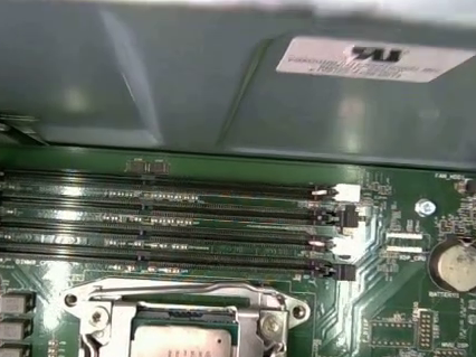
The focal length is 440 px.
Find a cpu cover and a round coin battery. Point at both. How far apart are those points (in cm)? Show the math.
Cpu cover: at (102, 318), depth: about 17.6 cm
Round coin battery: at (458, 263), depth: about 18.1 cm
Offset in the image plane: about 14.7 cm
Depth offset = 18.1 - 17.6 = 0.5 cm
Total distance = sqrt(offset in the image plane^2 + depth offset^2) = sqrt(14.7^2 + 0.5^2) = 14.7 cm
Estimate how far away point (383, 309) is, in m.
0.186
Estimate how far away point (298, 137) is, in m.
0.145
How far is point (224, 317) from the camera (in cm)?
17.9
